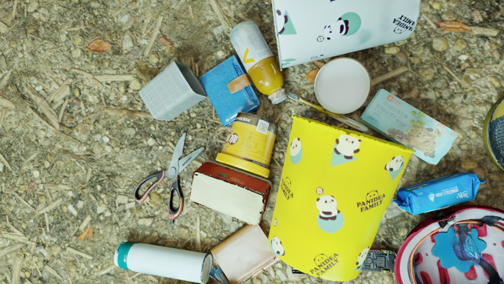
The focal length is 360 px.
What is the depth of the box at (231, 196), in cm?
78.1
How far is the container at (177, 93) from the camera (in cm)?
82.3
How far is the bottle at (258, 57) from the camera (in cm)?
79.2
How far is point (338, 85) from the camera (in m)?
0.72
